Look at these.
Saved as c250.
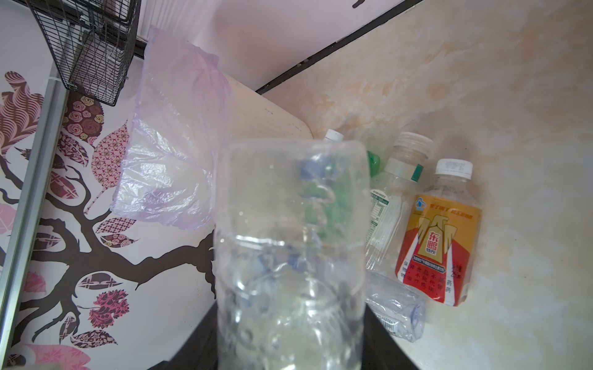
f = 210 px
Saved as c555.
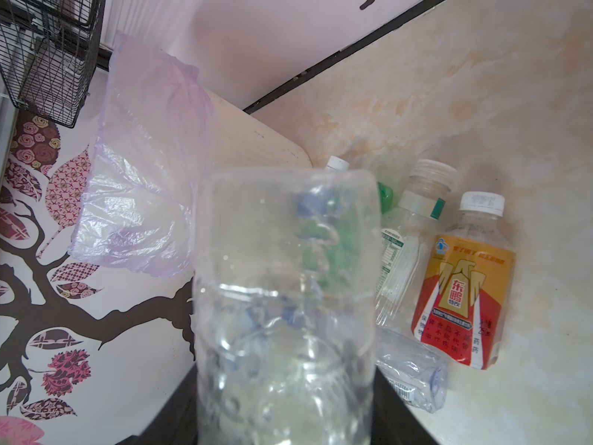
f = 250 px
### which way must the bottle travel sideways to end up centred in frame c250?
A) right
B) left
B

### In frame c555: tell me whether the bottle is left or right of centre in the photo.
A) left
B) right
B

